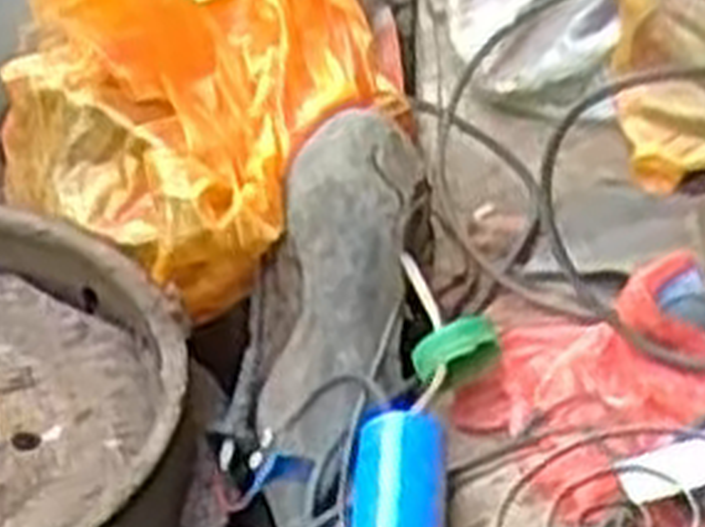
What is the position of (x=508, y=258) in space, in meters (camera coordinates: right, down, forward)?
(0.104, -0.003, 1.101)

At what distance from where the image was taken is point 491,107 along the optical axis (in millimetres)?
1220

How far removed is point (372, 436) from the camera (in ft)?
3.043

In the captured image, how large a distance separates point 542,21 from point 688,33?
147mm

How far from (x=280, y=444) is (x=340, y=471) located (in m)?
0.062

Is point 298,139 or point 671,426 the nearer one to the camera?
point 671,426

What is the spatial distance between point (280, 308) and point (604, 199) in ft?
0.766

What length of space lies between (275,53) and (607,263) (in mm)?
284

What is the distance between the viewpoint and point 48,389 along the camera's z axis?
1.101 m

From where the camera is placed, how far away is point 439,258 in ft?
3.567

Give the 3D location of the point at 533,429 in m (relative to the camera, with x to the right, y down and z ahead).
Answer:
(0.107, 0.099, 0.965)

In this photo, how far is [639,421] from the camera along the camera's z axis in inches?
36.48

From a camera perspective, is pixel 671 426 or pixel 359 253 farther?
pixel 359 253

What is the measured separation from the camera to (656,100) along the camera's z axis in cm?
111.2

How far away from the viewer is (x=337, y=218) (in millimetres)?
1035

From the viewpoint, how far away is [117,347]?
43.91 inches

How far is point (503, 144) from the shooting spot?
1.210 meters

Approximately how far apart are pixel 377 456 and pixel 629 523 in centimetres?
14.7

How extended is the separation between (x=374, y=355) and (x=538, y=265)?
149 mm

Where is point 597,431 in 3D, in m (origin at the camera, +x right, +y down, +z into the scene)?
(0.141, 0.097, 0.941)
